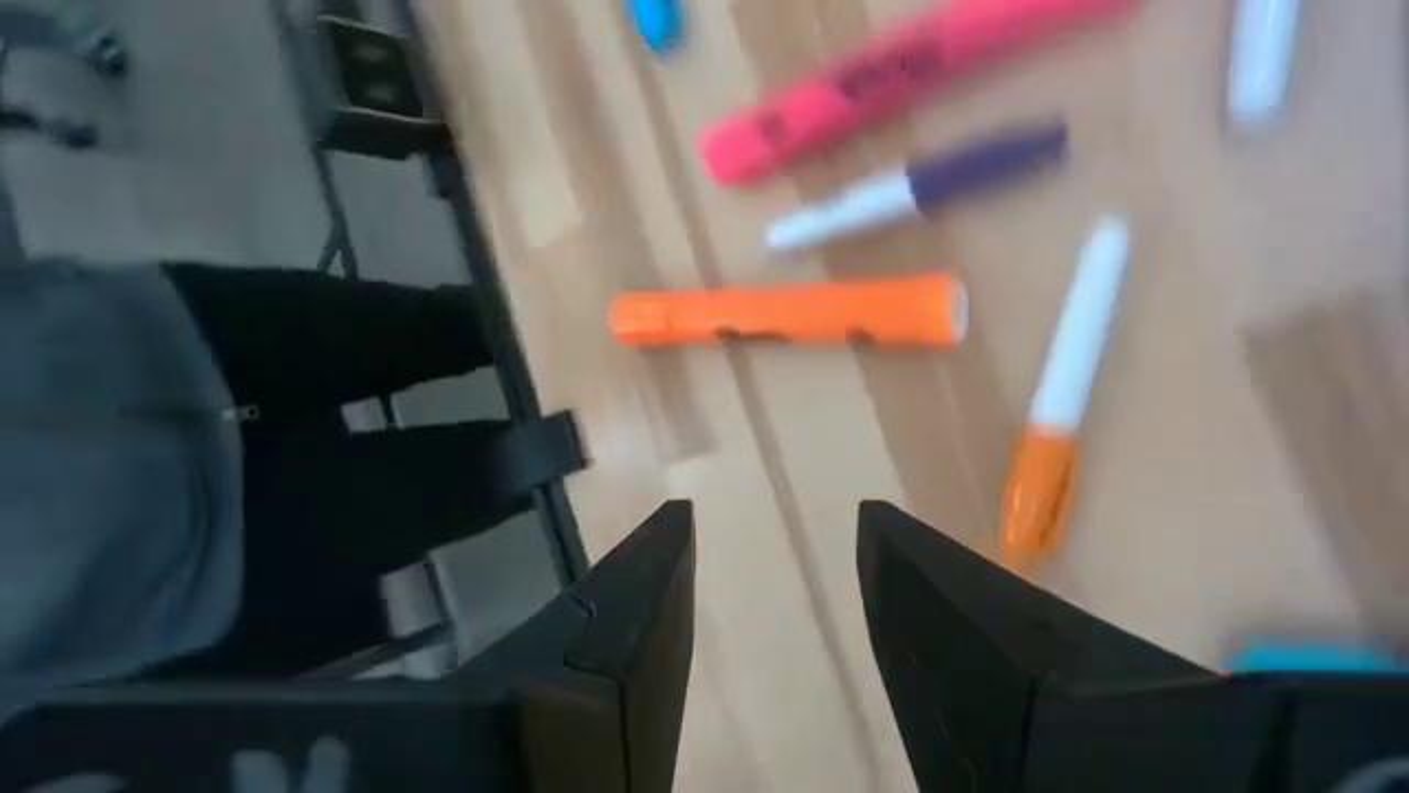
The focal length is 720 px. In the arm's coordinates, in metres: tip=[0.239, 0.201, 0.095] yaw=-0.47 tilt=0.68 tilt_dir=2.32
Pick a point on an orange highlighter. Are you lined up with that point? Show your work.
Orange highlighter: pixel (897, 309)
Going straight down, the gripper lands at: (982, 428)
Offset right in the picture ~ -0.021 m
Offset up in the picture ~ 0.032 m
Picture right, in the arm's axes = (cos(yaw), sin(yaw)) = (cos(-0.47), sin(-0.47)) = (0.892, -0.453)
Picture up, in the arm's axes = (-sin(yaw), cos(yaw)) = (0.453, 0.892)
Move = offset right * picture right + offset up * picture up = -0.021 * (0.892, -0.453) + 0.032 * (0.453, 0.892) = (-0.004, 0.038) m
New position = tip + move = (0.239, 0.201) + (-0.004, 0.038) = (0.235, 0.239) m
Distance to move = sqrt((-0.004)**2 + 0.038**2) = 0.038 m
Lined up (within 0.02 m)? 0.038 >= 0.02, so no
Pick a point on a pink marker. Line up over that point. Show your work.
Pink marker: pixel (952, 40)
Going straight down, the gripper lands at: (982, 428)
Offset right in the picture ~ -0.009 m
Offset up in the picture ~ 0.097 m
Picture right, in the arm's axes = (cos(yaw), sin(yaw)) = (cos(-0.47), sin(-0.47)) = (0.892, -0.453)
Picture up, in the arm's axes = (-sin(yaw), cos(yaw)) = (0.453, 0.892)
Move = offset right * picture right + offset up * picture up = -0.009 * (0.892, -0.453) + 0.097 * (0.453, 0.892) = (0.036, 0.091) m
New position = tip + move = (0.239, 0.201) + (0.036, 0.091) = (0.275, 0.292) m
Distance to move = sqrt(0.036**2 + 0.091**2) = 0.098 m
Already lined up (within 0.02 m)? 0.098 >= 0.02, so no
